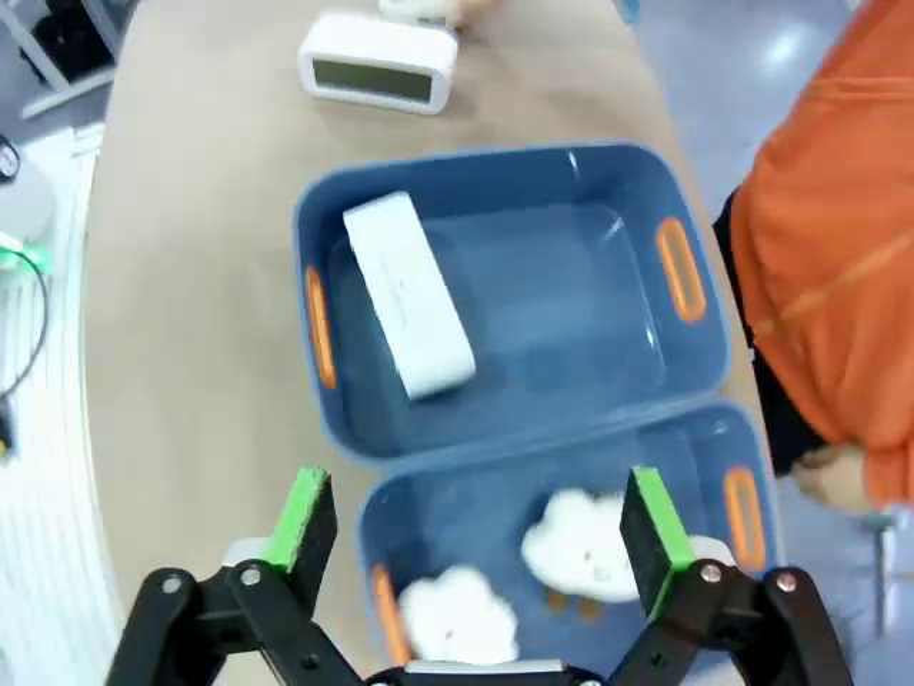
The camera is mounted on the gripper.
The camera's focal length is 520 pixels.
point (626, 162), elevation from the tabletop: 7.4 cm
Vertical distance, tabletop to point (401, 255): 8.4 cm
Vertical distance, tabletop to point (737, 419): 8.4 cm
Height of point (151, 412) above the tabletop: 0.0 cm
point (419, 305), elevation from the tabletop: 8.4 cm
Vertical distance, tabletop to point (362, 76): 4.1 cm
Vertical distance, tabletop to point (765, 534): 8.1 cm
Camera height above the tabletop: 39.8 cm
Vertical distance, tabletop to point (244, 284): 0.0 cm
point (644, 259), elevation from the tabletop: 2.6 cm
